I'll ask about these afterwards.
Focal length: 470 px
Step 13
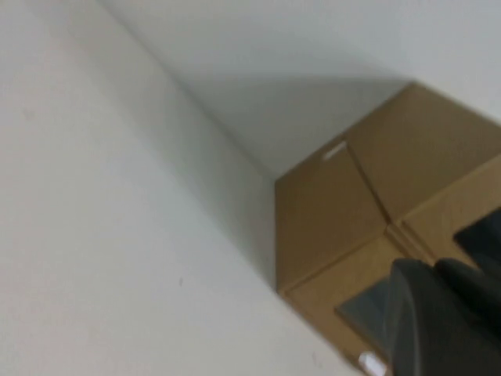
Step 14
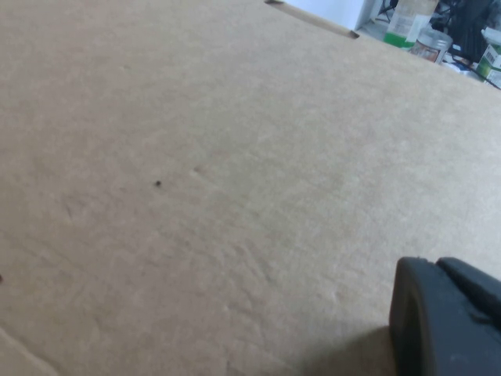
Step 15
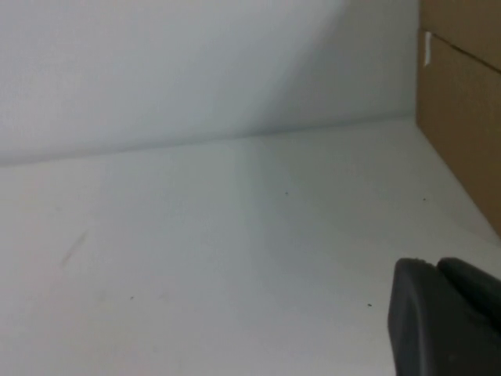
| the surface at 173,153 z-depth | 63.3 cm. |
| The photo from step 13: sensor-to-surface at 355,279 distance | 50.2 cm. |
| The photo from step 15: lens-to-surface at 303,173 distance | 52.0 cm. |
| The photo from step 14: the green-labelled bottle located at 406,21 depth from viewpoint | 187.9 cm. |
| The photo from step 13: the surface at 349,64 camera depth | 69.4 cm. |
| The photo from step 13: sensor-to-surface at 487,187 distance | 44.9 cm. |
